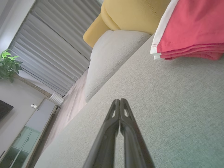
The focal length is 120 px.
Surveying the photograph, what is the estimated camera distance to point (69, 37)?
358.9 centimetres

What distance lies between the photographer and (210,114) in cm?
12.6

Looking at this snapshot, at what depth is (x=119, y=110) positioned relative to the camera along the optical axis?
86 mm

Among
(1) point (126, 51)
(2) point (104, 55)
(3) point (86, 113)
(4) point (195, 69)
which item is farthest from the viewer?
(2) point (104, 55)

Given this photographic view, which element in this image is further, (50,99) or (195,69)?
(50,99)

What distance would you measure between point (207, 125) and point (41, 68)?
4.410m

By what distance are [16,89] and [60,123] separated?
5.986 feet

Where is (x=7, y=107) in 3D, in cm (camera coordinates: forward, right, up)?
(248.8, -225.2, -49.8)

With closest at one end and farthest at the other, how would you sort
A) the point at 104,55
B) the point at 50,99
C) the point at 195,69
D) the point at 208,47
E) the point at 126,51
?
the point at 208,47
the point at 195,69
the point at 126,51
the point at 104,55
the point at 50,99

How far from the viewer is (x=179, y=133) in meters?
0.138

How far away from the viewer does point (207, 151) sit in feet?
0.357

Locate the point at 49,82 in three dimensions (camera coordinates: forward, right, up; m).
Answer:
(4.036, -2.119, 0.052)

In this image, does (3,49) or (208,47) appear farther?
(3,49)

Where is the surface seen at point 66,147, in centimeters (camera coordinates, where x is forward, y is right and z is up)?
(35.1, -14.3, -19.9)

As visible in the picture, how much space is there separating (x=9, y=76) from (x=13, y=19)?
1.461 metres

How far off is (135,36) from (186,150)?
0.656 m

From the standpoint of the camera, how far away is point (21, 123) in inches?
98.54

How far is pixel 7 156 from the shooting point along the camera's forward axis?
1.648m

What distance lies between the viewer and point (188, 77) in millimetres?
176

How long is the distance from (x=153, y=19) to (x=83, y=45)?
348.5 centimetres

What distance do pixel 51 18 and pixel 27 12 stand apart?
0.562 meters

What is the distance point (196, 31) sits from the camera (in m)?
0.151

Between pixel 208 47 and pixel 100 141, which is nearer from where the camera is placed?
pixel 100 141
